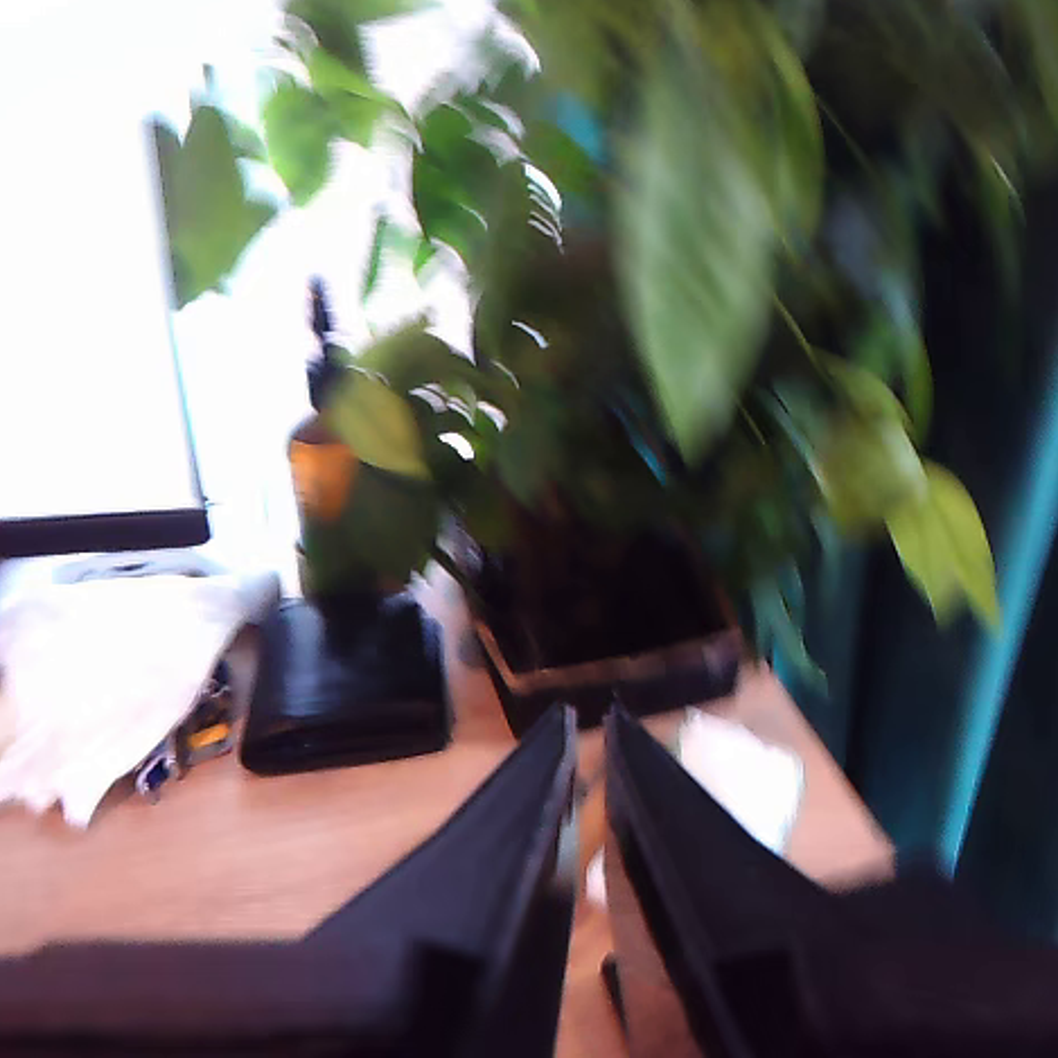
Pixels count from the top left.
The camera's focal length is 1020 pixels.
Which direction, left or right from the camera's perspective, does the potted plant seen at 684,210 travel if someone pushes it directly toward the black wallet seen at 348,691?
1. left
2. right
-> 1
After mirroring the image horizontally, which of the two has the smaller x coordinate, the potted plant seen at 684,210 or the black wallet seen at 348,691?
1. the potted plant
2. the black wallet
-> 1
Suppose the potted plant seen at 684,210 were placed in the black wallet seen at 348,691's spot. Would it appear smaller in the camera image than it does now?
1. no
2. yes
-> 2
Suppose the lens is sharp at the distance of the potted plant seen at 684,210. Is the black wallet seen at 348,691 blurry from being in front of the focus or behind the focus?
1. behind the focus
2. in front of the focus
-> 1
